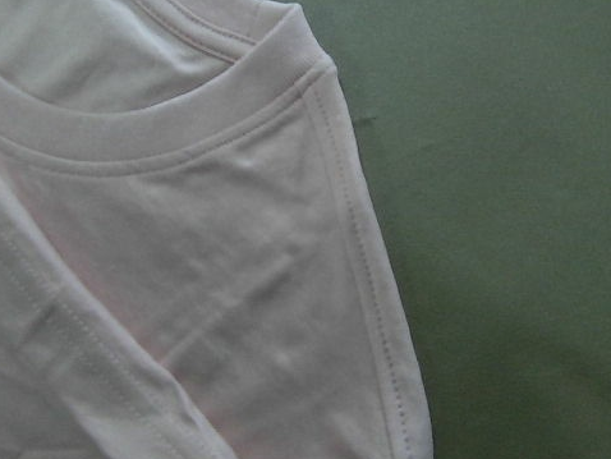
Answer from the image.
depth of the spot at pixel (33, 178) (meters)	0.191
measured depth of the spot at pixel (42, 283) (meters)	0.186
the spot at pixel (183, 232) camera depth (meters)	0.182
depth to the spot at pixel (366, 407) (meters)	0.168
range the spot at pixel (42, 283) to the spot at pixel (413, 308) (meters)	0.114
d(the spot at pixel (485, 365), the spot at pixel (353, 278)) (meters)	0.044
